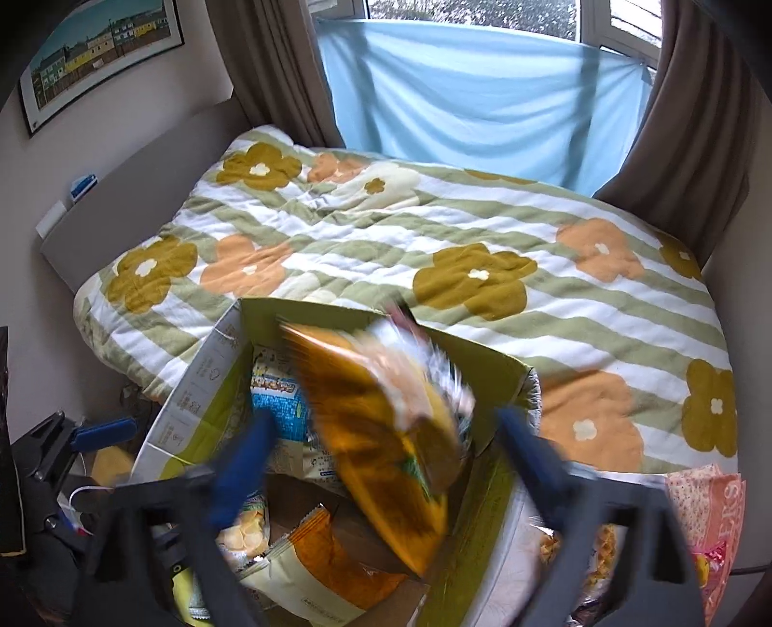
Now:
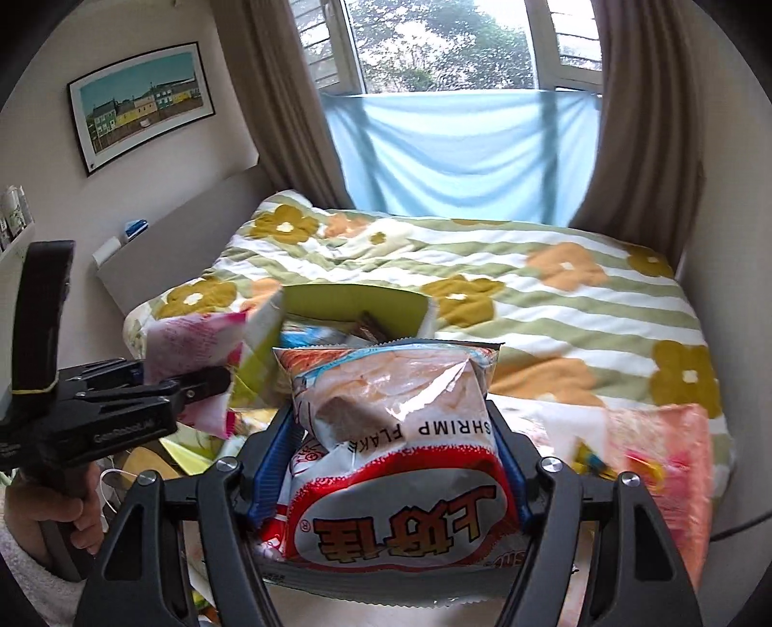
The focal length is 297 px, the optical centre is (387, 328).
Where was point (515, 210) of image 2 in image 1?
[533, 166]
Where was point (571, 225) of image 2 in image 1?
[598, 196]
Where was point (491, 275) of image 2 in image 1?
[518, 249]
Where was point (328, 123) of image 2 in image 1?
[320, 51]
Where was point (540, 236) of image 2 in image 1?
[571, 206]
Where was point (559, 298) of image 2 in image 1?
[597, 290]
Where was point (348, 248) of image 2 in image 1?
[336, 196]
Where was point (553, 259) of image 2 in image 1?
[587, 237]
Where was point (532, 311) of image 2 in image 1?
[569, 304]
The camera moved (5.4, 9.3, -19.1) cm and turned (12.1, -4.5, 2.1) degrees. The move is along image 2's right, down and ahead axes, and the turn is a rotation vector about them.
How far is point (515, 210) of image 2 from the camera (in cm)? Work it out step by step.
Match in image 1: (533, 166)
Lens distortion: too large to triangulate
Depth by eye ≈ 124.8 cm
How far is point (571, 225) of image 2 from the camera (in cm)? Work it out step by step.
Match in image 1: (598, 196)
Lens distortion: too large to triangulate
Depth by eye ≈ 103.5 cm
